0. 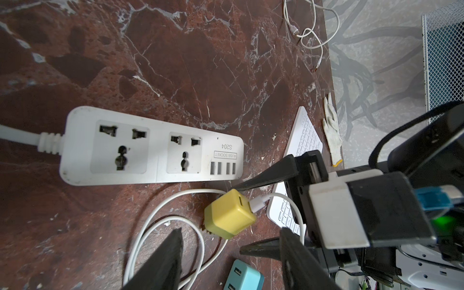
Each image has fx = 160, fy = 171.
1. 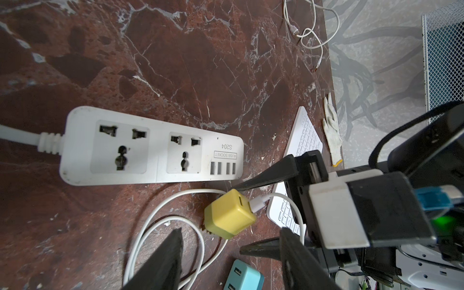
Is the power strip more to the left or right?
left
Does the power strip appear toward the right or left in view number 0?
left
